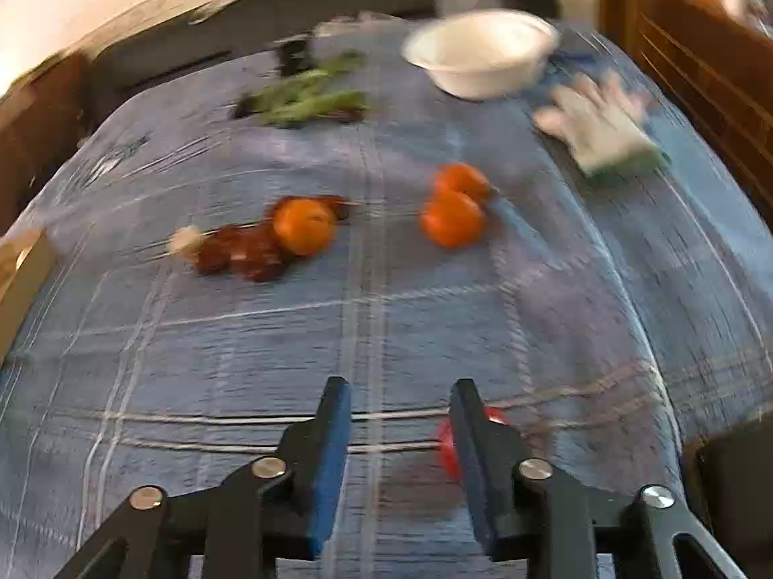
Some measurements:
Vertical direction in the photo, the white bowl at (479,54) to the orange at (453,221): down.
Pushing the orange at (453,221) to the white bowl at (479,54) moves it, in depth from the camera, farther
